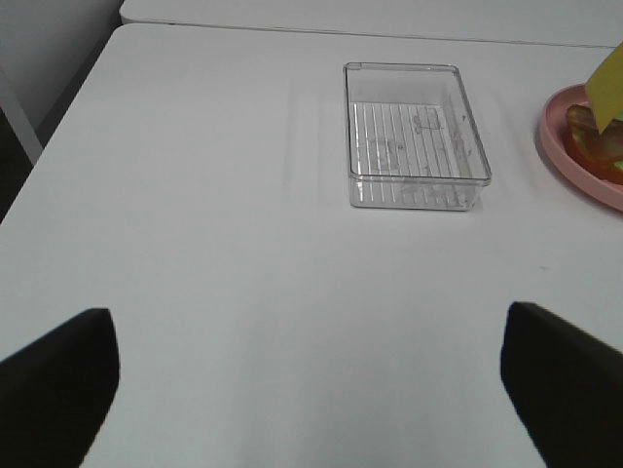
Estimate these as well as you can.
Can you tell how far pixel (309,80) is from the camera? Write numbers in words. sixty-two centimetres
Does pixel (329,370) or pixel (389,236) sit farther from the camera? pixel (389,236)
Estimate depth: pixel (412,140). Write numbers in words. fifty-five centimetres
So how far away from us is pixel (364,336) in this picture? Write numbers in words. thirty-eight centimetres
